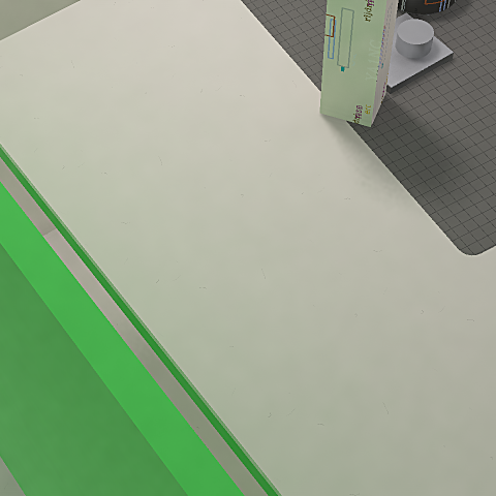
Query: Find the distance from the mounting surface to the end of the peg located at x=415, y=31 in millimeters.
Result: 20 millimetres
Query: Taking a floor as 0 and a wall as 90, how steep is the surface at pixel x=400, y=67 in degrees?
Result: 0 degrees
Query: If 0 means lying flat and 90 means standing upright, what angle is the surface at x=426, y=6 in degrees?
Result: 90 degrees
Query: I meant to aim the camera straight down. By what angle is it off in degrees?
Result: 35 degrees
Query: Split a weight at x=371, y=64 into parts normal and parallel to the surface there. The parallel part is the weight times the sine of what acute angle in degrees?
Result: 90 degrees
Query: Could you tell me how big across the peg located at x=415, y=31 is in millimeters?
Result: 38 millimetres
